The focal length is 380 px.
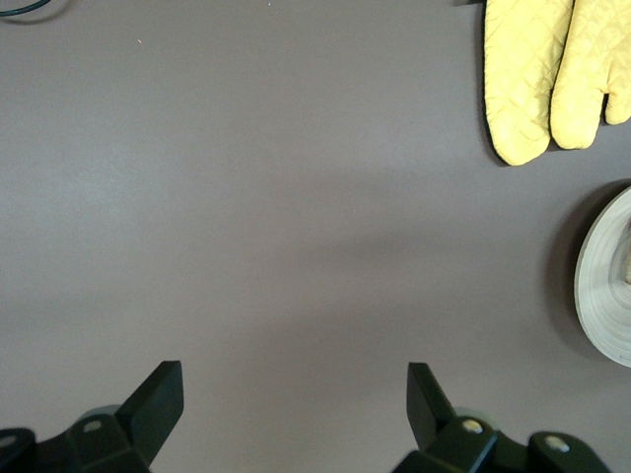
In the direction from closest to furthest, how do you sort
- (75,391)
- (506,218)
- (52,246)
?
(52,246) → (75,391) → (506,218)

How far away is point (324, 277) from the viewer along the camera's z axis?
0.513 meters

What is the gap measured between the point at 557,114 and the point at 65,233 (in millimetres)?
643

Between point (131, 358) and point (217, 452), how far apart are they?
0.178 metres

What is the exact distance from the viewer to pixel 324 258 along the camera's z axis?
1.671ft

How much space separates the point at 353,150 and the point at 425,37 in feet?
0.567

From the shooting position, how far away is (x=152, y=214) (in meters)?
0.459

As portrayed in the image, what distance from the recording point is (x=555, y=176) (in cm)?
55.8

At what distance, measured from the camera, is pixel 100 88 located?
429 mm

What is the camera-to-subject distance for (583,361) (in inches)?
24.37

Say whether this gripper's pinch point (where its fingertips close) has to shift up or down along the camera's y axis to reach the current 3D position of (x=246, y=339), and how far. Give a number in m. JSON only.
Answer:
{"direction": "down", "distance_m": 0.068}

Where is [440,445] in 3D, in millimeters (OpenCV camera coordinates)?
(31, 52, 97)

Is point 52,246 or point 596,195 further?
point 596,195

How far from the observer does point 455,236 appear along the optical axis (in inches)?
21.32

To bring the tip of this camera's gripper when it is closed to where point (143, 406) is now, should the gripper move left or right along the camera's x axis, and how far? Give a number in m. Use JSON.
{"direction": "left", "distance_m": 0.044}

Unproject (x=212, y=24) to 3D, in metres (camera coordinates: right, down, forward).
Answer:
(-0.124, -0.253, 0.442)

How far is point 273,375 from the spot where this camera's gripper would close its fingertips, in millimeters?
379

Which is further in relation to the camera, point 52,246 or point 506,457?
point 52,246

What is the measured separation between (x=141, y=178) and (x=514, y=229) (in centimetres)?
51.1

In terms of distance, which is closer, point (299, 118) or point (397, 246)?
point (299, 118)

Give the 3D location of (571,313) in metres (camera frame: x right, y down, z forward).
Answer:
(0.401, 0.116, 0.601)

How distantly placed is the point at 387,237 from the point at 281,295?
163 millimetres

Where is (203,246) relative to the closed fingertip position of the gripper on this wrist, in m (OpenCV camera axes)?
(-0.133, -0.055, 0.312)

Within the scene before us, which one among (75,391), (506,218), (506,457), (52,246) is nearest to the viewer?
(506,457)

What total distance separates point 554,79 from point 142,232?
22.78 inches

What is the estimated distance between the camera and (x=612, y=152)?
0.570 m

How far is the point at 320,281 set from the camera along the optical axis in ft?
1.682
